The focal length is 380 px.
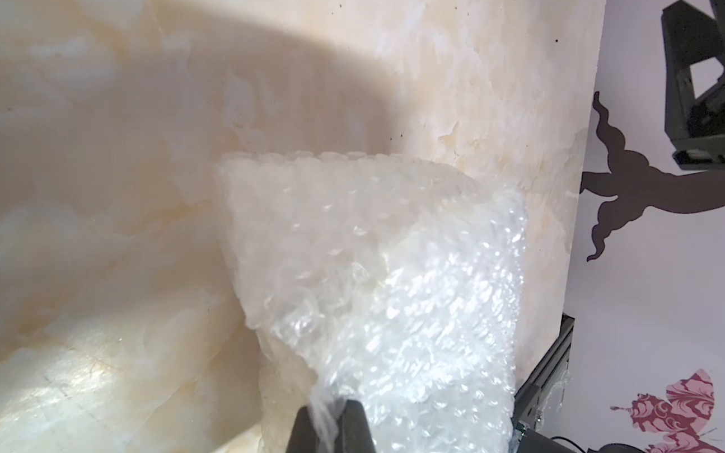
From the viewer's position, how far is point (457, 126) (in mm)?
260

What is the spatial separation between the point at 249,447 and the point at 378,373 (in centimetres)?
8.6

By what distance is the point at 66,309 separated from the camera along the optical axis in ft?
0.308

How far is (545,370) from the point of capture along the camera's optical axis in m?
0.568

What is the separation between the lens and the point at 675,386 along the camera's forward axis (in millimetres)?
625

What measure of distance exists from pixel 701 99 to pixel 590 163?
14.91 inches

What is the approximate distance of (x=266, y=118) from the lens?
0.136 meters

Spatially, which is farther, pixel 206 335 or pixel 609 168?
pixel 609 168

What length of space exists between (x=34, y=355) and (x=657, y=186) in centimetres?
71.8

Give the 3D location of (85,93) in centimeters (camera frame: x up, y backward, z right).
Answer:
(3.3, -9.0, -7.3)

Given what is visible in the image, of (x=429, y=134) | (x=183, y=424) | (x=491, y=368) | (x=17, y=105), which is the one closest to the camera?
(x=17, y=105)

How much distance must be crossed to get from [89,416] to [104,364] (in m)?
0.015

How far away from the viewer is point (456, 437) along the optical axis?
0.132 m

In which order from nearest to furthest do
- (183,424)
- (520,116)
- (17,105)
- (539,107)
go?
(17,105) < (183,424) < (520,116) < (539,107)

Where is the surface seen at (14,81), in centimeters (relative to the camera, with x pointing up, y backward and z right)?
(3.2, -7.8, -8.1)

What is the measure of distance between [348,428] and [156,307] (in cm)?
7.2

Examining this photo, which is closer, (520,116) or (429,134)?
(429,134)

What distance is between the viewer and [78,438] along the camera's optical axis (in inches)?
3.98

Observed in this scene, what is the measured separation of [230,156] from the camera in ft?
0.415

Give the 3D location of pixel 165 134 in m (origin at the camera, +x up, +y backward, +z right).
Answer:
(0.026, -0.108, -0.060)

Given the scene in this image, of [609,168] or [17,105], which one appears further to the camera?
[609,168]

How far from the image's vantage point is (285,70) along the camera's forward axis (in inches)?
5.50

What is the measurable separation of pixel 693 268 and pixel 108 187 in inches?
28.66
